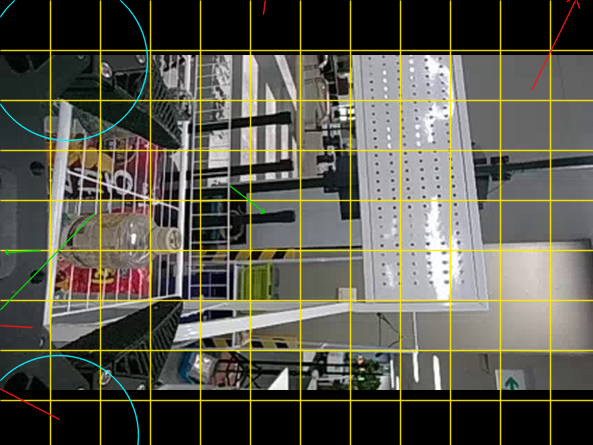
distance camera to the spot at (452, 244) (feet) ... 1.6
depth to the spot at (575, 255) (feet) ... 6.1
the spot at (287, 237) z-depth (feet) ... 7.5
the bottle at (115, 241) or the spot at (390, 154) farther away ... spot at (390, 154)
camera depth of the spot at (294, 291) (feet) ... 7.1
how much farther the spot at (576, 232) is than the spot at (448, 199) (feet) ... 5.5
